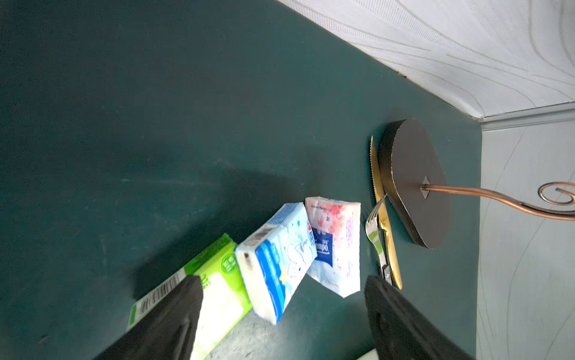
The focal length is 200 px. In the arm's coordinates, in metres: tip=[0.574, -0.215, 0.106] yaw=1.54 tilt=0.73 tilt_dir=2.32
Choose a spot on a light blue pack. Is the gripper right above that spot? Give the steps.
Light blue pack: pixel (277, 259)
Going straight down, the gripper lands at: (252, 261)
Offset right in the image ≈ 0.018 m
Offset up in the image ≈ -0.002 m
Image right, in the arm's axes = (cos(yaw), sin(yaw)) = (cos(1.54), sin(1.54)) = (0.031, 1.000)
Image up, in the arm's axes = (-sin(yaw), cos(yaw)) = (-1.000, 0.031)
Move = offset right × image right + offset up × image up = 0.018 × (0.031, 1.000) + (-0.002) × (-1.000, 0.031) = (0.003, 0.018) m
Target = tip + move = (0.574, -0.215) + (0.003, 0.018) = (0.577, -0.197) m
Distance to move = √(0.003² + 0.018²) = 0.018 m
Lined up (within 0.02 m)? 0.018 < 0.02, so yes
